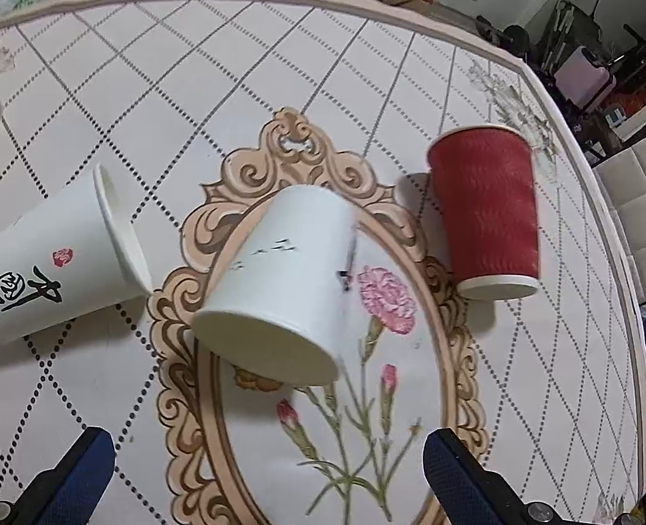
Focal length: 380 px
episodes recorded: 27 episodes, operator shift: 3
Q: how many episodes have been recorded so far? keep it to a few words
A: 27 episodes
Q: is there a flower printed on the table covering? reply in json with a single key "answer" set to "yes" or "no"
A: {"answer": "yes"}
Q: Is the round table at column 545, row 397 farther from the camera than the toppled white cup at column 276, row 287, or is it the other way around?
A: The round table
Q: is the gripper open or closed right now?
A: The gripper is open, with its two fingers spread well apart.
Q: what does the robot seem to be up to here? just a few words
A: picking up or sorting paper cups
